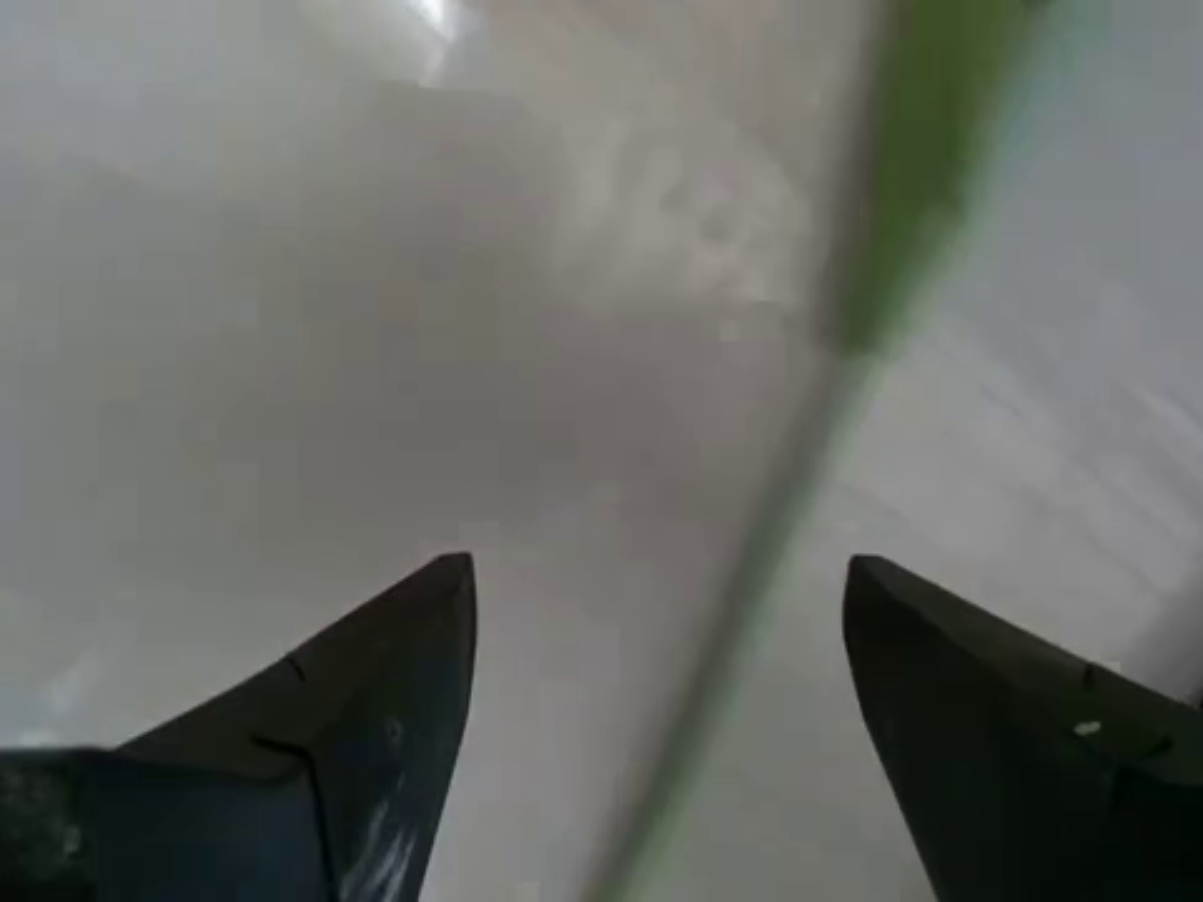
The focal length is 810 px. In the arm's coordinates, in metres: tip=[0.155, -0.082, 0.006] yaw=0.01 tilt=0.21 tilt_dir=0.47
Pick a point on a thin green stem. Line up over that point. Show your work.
Thin green stem: pixel (745, 595)
Where the gripper would land: (640, 550)
Gap right in the image ≈ 0.017 m
Gap up in the image ≈ -0.009 m
Image right, in the arm's axes = (cos(yaw), sin(yaw)) = (cos(0.01), sin(0.01)) = (1.000, 0.010)
Image up, in the arm's axes = (-sin(yaw), cos(yaw)) = (-0.010, 1.000)
Move = gap right × image right + gap up × image up = 0.017 × (1.000, 0.010) + (-0.009) × (-0.010, 1.000) = (0.017, -0.009) m
New position = tip + move = (0.155, -0.082) + (0.017, -0.009) = (0.172, -0.091) m
Distance to move = √(0.017² + (-0.009)²) = 0.019 m
Already lined up (within 0.02 m)? 0.019 < 0.02, so yes
